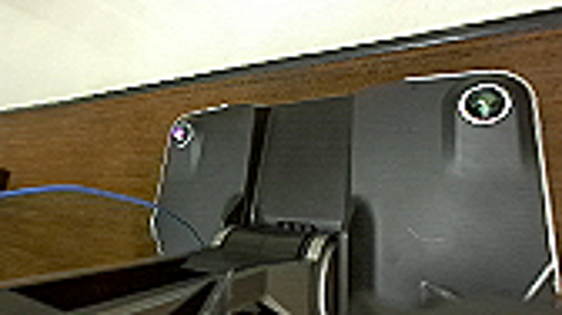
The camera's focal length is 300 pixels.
The real-world distance between the surface at (473, 293) and the surface at (376, 162) is approximately twenty centimetres.
The surface at (513, 112) and the surface at (202, 206) are fifty-two centimetres apart.
Depth comparison of the surface at (530, 253) and the surface at (122, 269): the farther is the surface at (530, 253).
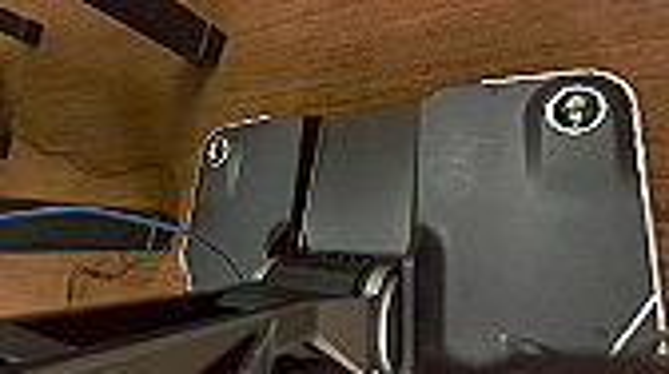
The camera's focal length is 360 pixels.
The real-world distance between the surface at (65, 141) and the surface at (567, 336) is approximately one hundred fifty-eight centimetres.
The surface at (240, 196) and the surface at (463, 256) are thirty-seven centimetres apart.
Depth comparison of the surface at (567, 336) and the surface at (503, 37): the farther is the surface at (503, 37).
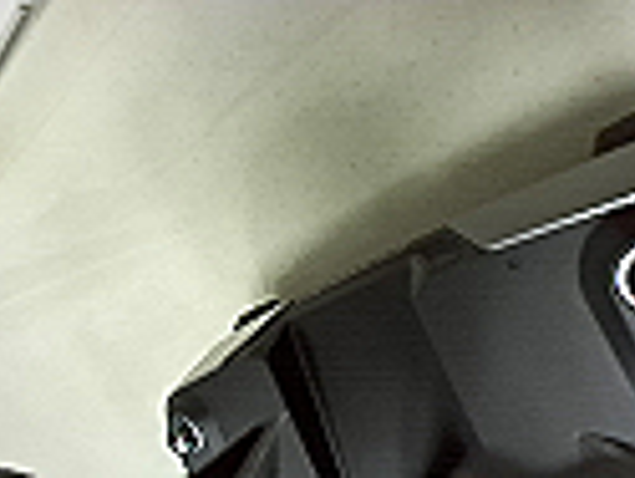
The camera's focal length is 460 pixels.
The real-world distance between the surface at (119, 419) and the surface at (281, 33) is approximately one hundred five centimetres.
The surface at (276, 175) and the surface at (378, 195) are eighteen centimetres apart.
Depth comparison of the surface at (276, 175) and the surface at (119, 419): the farther is the surface at (119, 419).
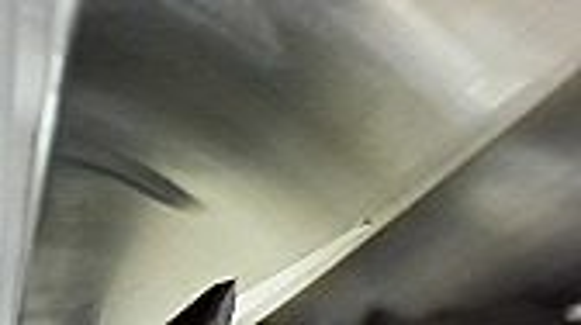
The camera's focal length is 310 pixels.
The real-world distance between the surface at (434, 22) and the surface at (389, 50) is approximately four centimetres.
The surface at (108, 243) and the surface at (354, 15) are twenty centimetres apart.
Depth comparison of the surface at (378, 219) and the surface at (108, 243): the farther is the surface at (378, 219).
